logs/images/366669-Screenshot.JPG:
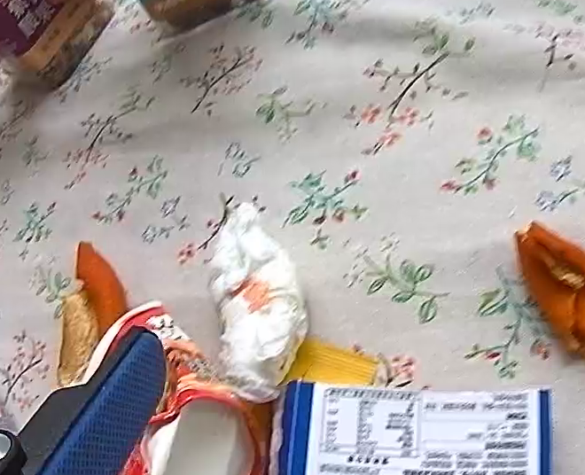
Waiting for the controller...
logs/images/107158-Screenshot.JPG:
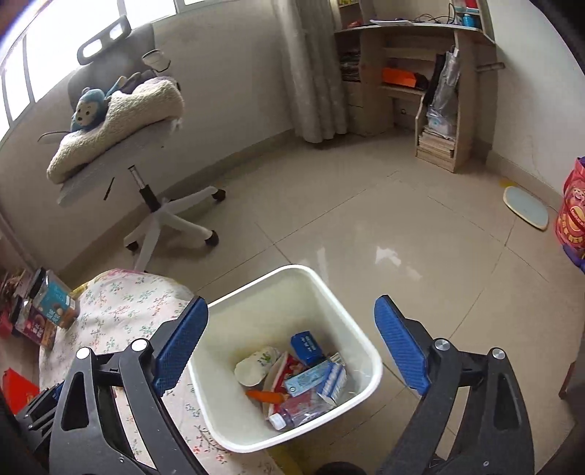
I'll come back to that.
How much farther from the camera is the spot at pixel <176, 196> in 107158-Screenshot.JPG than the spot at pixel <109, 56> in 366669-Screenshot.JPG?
82.4 cm.
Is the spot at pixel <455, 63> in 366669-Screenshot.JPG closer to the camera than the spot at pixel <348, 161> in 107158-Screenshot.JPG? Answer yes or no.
Yes.
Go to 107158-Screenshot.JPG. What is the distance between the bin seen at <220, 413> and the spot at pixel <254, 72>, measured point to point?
About 146.3 cm.
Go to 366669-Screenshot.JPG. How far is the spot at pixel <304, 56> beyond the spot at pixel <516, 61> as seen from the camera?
About 5.6 cm.
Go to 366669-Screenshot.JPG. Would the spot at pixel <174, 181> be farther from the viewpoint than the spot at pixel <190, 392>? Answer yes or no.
Yes.
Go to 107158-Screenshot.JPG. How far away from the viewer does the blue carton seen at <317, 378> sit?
About 35.2 cm.
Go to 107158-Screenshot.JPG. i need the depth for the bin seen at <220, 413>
About 22.0 cm.
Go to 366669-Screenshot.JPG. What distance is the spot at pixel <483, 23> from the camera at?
About 26.4 cm.
